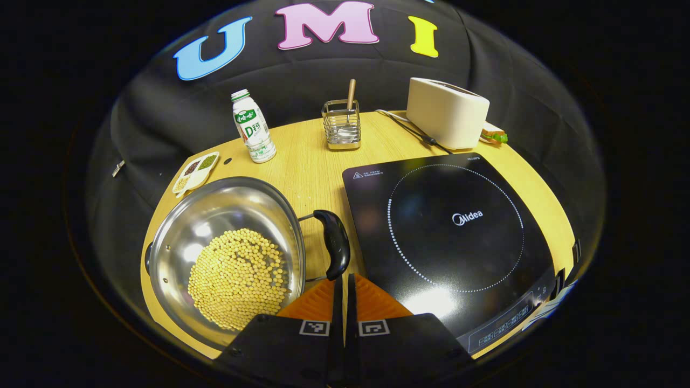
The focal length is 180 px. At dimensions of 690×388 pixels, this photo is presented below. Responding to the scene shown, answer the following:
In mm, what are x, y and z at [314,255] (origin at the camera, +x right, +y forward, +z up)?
(-38, 209, -85)

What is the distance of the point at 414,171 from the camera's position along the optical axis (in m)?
0.22

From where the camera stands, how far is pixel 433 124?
1.076 feet

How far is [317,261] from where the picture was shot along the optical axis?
0.20 meters

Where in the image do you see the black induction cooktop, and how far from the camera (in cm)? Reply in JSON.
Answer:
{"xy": [447, 231], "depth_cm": 15.7}

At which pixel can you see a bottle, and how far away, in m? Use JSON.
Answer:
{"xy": [252, 126], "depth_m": 0.293}

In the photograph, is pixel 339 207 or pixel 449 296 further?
pixel 339 207

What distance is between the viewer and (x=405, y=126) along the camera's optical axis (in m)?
0.41

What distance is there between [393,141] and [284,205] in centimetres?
30.0

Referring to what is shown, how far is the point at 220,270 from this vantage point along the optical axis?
0.18 m

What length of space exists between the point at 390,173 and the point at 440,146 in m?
0.18

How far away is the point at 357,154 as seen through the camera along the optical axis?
1.126ft

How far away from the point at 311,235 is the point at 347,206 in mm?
72

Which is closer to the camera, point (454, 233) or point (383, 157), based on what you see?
point (454, 233)

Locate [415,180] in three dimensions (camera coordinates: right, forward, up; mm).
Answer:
(93, 211, 26)

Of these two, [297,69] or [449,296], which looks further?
[297,69]

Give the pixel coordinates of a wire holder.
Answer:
(342, 124)

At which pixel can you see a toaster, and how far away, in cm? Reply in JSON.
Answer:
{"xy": [446, 112], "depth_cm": 27.0}

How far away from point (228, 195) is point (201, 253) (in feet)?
0.40

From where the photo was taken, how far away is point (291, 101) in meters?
0.52

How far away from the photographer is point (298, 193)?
0.29 metres
